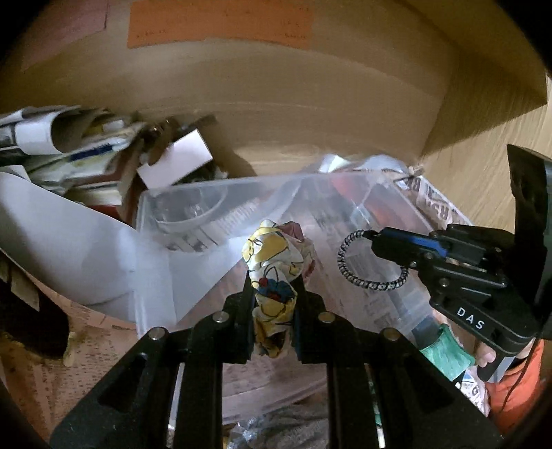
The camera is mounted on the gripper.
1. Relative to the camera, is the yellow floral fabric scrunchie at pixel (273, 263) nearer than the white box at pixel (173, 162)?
Yes
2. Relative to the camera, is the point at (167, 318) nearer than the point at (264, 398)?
No
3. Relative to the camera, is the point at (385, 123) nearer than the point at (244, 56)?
No
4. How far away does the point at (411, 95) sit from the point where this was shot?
~10.3 inches
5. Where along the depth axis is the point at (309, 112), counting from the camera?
~10.1 inches
